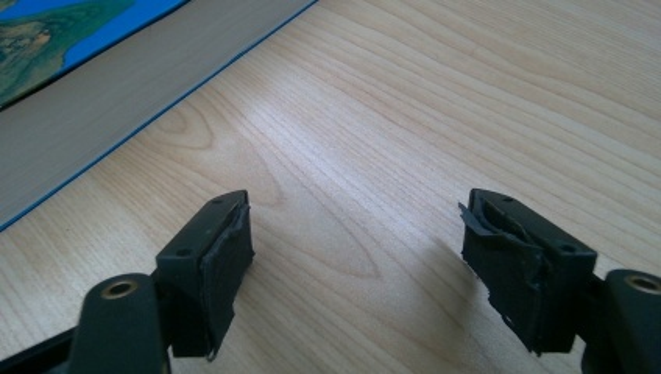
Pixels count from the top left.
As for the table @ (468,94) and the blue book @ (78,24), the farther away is the table.
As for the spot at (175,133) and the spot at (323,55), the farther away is the spot at (323,55).
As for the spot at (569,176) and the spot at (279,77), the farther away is the spot at (279,77).
